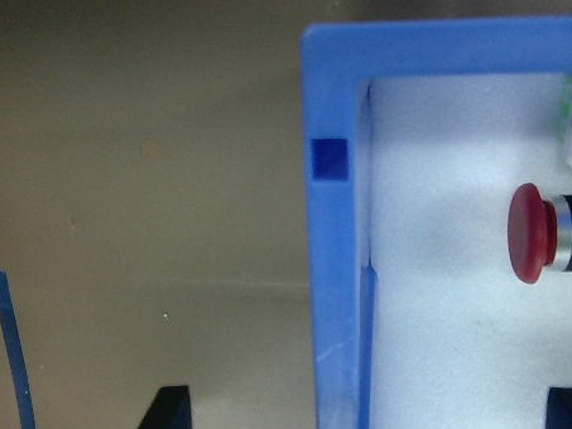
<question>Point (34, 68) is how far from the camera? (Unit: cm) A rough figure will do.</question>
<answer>Around 28 centimeters.</answer>
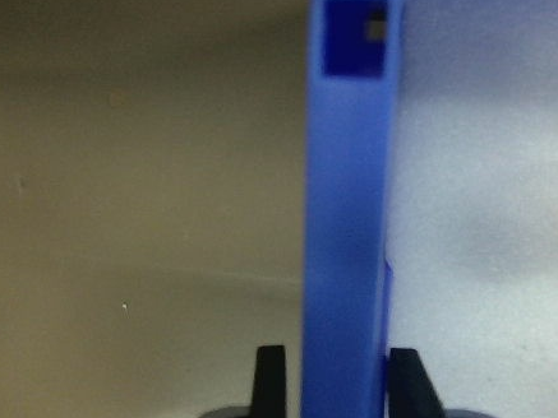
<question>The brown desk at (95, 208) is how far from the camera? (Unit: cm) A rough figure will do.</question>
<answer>Around 24 centimeters.</answer>
